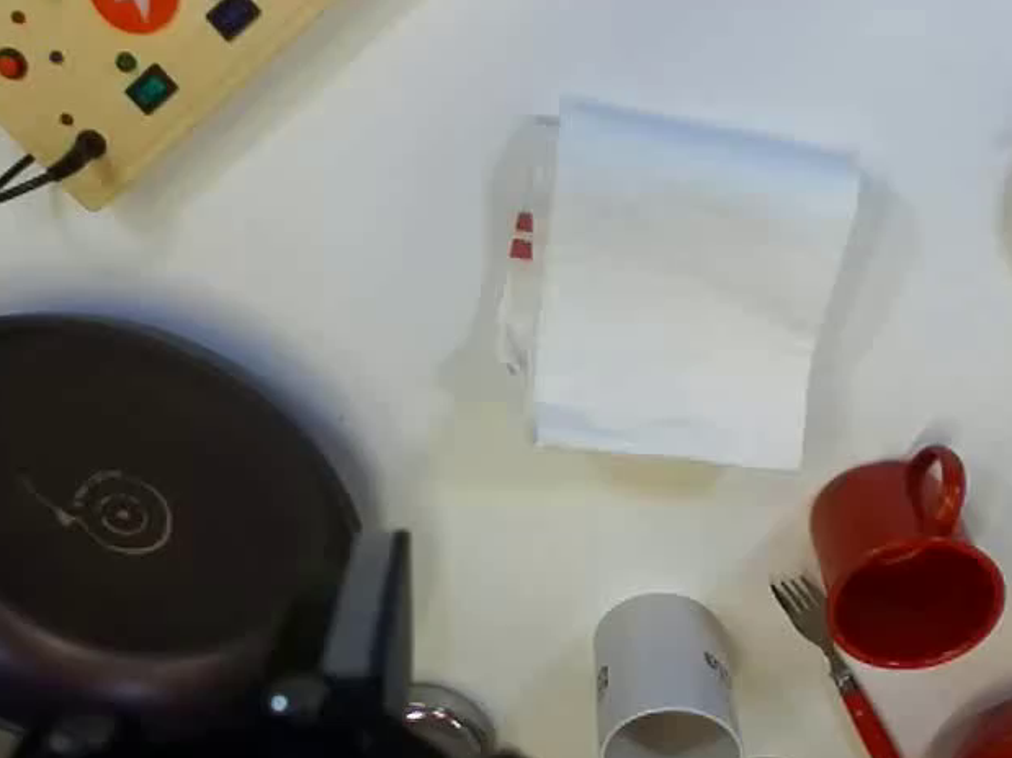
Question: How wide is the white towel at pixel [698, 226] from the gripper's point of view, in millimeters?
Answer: 142mm.

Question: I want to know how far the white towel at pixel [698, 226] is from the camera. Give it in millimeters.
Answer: 580mm.

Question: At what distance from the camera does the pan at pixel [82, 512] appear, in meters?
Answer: 0.721m.

